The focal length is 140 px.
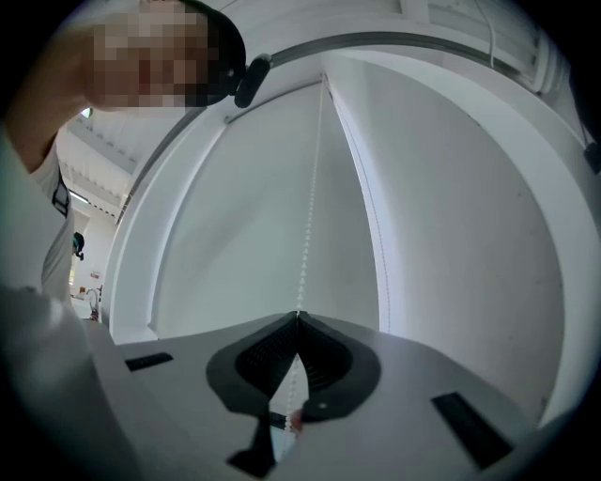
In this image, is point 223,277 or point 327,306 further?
point 223,277

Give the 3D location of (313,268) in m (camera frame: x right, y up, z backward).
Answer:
(0.020, -0.045, -0.238)

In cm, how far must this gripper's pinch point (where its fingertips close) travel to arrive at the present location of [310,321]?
2.3

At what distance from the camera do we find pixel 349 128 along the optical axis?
343 mm

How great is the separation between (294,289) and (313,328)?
156mm

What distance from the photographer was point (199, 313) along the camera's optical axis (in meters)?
0.283

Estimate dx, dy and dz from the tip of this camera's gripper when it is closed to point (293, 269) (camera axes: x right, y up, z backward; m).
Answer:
(-0.007, 0.004, -0.142)

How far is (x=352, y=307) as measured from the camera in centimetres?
19.5

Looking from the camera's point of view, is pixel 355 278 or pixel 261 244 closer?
pixel 355 278

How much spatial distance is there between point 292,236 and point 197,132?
89.8 cm

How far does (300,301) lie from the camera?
8.82 inches

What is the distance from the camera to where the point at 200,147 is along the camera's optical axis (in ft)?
2.010

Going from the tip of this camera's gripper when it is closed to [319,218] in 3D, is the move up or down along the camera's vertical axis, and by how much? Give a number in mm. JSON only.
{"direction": "up", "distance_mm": 98}

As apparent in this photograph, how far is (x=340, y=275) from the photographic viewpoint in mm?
219

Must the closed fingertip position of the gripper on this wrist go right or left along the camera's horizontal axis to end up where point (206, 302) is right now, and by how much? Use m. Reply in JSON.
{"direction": "left", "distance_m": 0.220}

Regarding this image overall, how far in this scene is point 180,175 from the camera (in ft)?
1.719

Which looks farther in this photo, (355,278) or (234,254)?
(234,254)

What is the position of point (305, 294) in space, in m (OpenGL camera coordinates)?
(0.007, -0.087, -0.225)

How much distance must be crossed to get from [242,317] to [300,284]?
134mm

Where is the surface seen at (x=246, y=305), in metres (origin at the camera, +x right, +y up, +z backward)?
(-0.106, -0.124, -0.251)

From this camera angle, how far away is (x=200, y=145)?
2.005 ft

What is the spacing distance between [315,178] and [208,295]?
37.2 cm

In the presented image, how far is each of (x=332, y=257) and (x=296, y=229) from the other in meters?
0.091

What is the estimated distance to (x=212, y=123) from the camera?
0.670 m

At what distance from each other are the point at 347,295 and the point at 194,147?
95.7 centimetres
